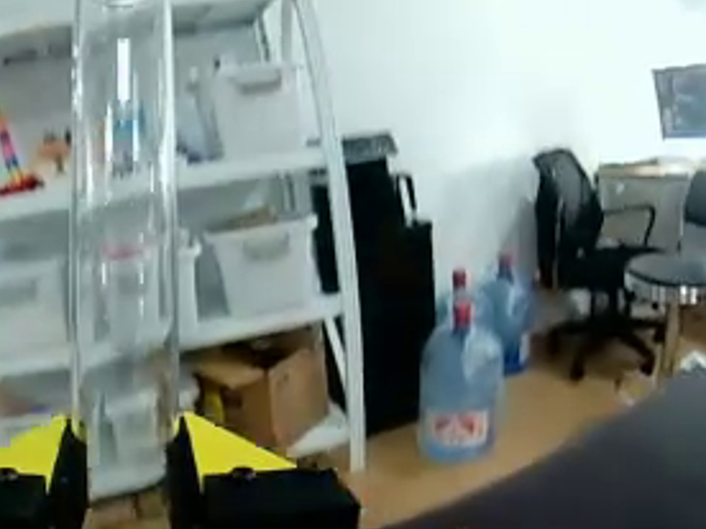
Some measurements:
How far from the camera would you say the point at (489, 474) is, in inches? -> approximately 62.3 inches
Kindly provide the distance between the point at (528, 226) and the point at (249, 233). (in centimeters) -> approximately 147.2 centimeters
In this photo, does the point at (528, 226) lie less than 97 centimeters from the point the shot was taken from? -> no
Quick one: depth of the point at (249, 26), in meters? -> approximately 1.752 meters
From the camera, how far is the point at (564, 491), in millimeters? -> approximately 369 millimeters
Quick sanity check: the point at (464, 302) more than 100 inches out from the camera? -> no
